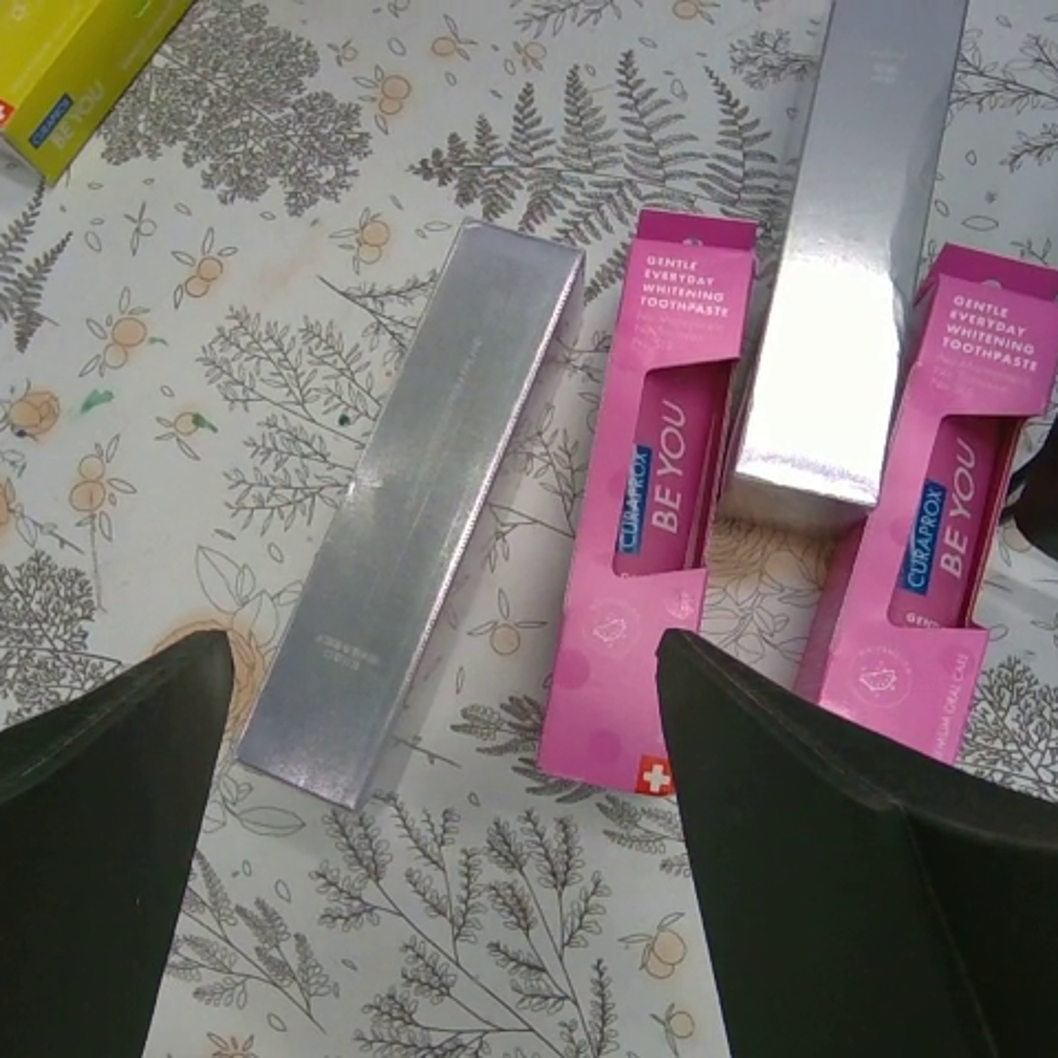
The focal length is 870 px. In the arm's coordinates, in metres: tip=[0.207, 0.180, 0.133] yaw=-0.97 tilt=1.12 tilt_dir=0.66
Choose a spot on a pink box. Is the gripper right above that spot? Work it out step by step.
Pink box: pixel (635, 589)
Where the gripper would land: (495, 697)
Offset right in the picture: about 0.041 m
Offset up in the picture: about 0.026 m
Picture right, in the arm's axes = (cos(yaw), sin(yaw)) = (cos(-0.97), sin(-0.97)) = (0.565, -0.825)
Picture up, in the arm's axes = (-sin(yaw), cos(yaw)) = (0.825, 0.565)
Move = offset right * picture right + offset up * picture up = 0.041 * (0.565, -0.825) + 0.026 * (0.825, 0.565) = (0.045, -0.019) m
Target = tip + move = (0.207, 0.180) + (0.045, -0.019) = (0.252, 0.161) m
Length of the move = sqrt(0.045^2 + (-0.019)^2) = 0.049 m
Lined up (within 0.02 m)? 0.049 >= 0.02, so no
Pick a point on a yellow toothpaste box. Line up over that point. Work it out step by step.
Yellow toothpaste box: pixel (42, 67)
Where the gripper would land: (495, 697)
Offset right in the picture: about -0.152 m
Offset up in the picture: about 0.212 m
Picture right, in the arm's axes = (cos(yaw), sin(yaw)) = (cos(-0.97), sin(-0.97)) = (0.565, -0.825)
Picture up, in the arm's axes = (-sin(yaw), cos(yaw)) = (0.825, 0.565)
Move = offset right * picture right + offset up * picture up = -0.152 * (0.565, -0.825) + 0.212 * (0.825, 0.565) = (0.089, 0.245) m
Target = tip + move = (0.207, 0.180) + (0.089, 0.245) = (0.296, 0.425) m
Length of the move = sqrt(0.089^2 + 0.245^2) = 0.261 m
Lined up already (within 0.02 m)? 0.261 >= 0.02, so no
